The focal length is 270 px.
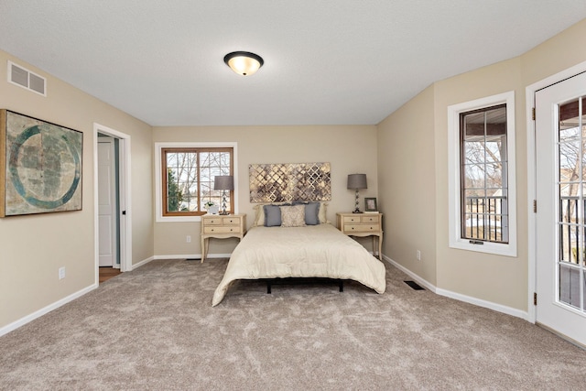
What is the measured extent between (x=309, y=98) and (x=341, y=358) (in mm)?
2920

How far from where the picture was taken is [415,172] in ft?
11.5

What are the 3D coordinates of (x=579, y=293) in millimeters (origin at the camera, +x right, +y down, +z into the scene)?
(2156, 738, 2014)

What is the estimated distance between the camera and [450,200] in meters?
2.91

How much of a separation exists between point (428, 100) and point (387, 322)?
2.50 metres

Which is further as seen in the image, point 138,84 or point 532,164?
point 138,84

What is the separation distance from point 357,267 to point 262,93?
7.73ft

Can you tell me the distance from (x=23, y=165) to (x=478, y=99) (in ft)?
14.3

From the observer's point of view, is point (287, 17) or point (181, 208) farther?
point (181, 208)

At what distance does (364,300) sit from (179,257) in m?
3.45

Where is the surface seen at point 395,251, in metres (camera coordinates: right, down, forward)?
(1.62, 0.89, 4.23)

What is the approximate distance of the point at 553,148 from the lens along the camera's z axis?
85.0 inches

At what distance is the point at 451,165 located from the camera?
9.48 ft

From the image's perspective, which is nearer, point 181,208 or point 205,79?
point 205,79

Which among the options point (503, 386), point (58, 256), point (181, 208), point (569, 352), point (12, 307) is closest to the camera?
point (503, 386)

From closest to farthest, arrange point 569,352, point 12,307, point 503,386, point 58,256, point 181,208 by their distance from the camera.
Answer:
point 503,386
point 569,352
point 12,307
point 58,256
point 181,208

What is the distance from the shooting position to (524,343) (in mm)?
2010

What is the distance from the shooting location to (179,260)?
4.66m

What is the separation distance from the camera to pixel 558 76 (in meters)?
2.10

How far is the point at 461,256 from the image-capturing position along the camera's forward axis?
2.83 metres

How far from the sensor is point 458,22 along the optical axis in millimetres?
1959

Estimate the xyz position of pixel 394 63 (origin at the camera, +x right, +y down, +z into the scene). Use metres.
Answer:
(0.98, -1.27, 2.58)

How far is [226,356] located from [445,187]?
8.86 feet
